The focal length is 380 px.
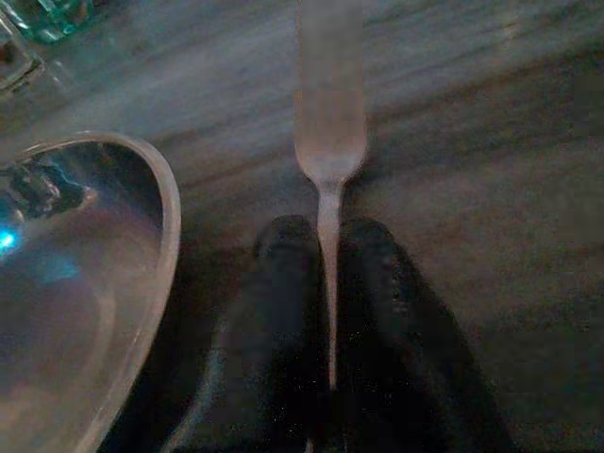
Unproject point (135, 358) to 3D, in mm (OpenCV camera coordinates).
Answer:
(-42, 35, 96)

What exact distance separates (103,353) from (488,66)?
0.150 metres

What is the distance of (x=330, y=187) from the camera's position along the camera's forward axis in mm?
123

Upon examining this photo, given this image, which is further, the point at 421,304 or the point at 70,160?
the point at 70,160

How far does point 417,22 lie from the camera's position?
15.6 cm

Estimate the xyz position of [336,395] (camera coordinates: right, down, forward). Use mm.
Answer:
(6, 33, 72)

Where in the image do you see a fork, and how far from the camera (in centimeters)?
(329, 142), 13.3 centimeters

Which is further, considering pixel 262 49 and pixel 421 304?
pixel 262 49

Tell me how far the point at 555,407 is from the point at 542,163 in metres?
0.058

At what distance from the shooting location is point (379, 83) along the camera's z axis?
0.451ft

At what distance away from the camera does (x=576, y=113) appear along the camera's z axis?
10.2 cm

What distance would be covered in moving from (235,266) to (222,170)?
0.148ft

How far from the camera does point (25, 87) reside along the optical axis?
11.63 inches

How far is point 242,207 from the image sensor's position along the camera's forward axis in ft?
0.398

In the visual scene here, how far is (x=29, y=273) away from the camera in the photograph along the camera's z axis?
0.472 feet

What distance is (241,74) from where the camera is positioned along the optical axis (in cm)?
18.2

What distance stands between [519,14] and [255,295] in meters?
0.141

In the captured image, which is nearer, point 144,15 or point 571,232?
point 571,232
